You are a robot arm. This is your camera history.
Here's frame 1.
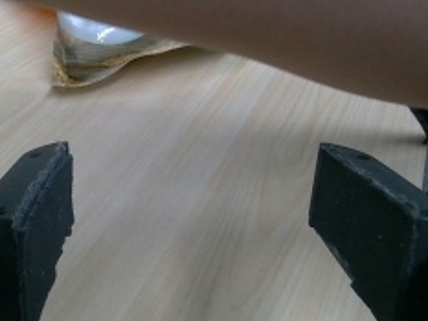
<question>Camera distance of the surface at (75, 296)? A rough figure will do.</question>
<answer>around 17cm</answer>
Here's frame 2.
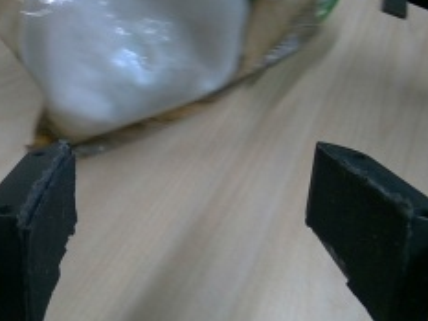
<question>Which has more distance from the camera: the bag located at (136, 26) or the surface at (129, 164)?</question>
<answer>the surface at (129, 164)</answer>
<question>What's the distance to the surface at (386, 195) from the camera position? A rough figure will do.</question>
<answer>around 8cm</answer>
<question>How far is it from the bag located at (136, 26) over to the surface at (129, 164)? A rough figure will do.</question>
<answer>around 6cm</answer>
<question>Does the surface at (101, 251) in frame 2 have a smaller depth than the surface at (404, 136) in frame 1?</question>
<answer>yep</answer>
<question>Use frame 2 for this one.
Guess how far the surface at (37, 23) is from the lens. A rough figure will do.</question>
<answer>around 14cm</answer>
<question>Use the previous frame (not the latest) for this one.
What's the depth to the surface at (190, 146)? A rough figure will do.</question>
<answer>around 23cm</answer>
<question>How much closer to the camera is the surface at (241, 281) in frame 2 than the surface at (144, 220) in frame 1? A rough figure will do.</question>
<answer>3cm</answer>
